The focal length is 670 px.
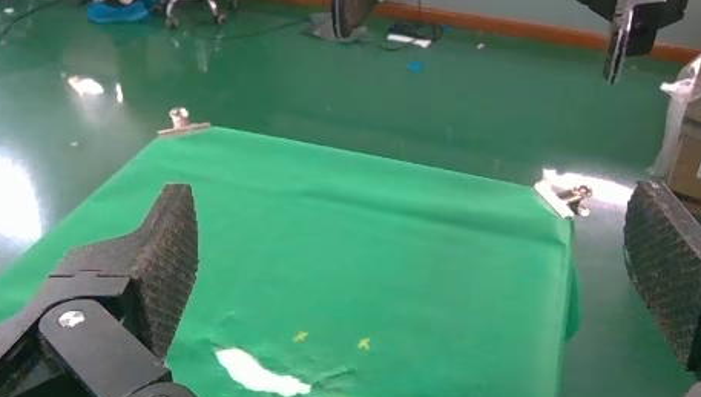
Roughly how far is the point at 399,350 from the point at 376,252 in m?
0.148

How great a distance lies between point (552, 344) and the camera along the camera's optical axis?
66.8 centimetres

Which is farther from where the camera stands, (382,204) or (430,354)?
(382,204)

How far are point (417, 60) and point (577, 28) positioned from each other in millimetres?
783

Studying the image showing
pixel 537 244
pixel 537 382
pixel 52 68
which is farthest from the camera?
pixel 52 68

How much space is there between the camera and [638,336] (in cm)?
160.2

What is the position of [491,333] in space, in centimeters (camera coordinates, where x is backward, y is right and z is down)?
(-67.9, 14.3, 13.6)

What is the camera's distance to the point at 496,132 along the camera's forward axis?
2.426m

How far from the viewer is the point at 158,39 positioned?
10.232ft

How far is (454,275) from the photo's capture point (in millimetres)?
748

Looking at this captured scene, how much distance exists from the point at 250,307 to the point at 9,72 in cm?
253.6

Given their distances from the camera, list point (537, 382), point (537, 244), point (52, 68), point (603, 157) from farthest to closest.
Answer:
point (52, 68)
point (603, 157)
point (537, 244)
point (537, 382)

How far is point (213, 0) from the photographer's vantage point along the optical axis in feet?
10.795

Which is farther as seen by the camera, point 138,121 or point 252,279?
point 138,121

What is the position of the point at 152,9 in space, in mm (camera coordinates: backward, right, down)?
(-3366, -1000, -958)

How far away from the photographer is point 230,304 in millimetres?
704

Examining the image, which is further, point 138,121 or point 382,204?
point 138,121

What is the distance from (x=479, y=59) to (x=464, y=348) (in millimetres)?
2487

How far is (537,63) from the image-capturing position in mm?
2948

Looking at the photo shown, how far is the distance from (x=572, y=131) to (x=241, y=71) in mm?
1376

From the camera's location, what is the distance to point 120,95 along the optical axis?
2645 millimetres

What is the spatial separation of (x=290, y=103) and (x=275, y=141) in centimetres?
165.1

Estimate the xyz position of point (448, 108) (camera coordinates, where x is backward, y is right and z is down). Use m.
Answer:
(-2.583, 0.384, -0.354)
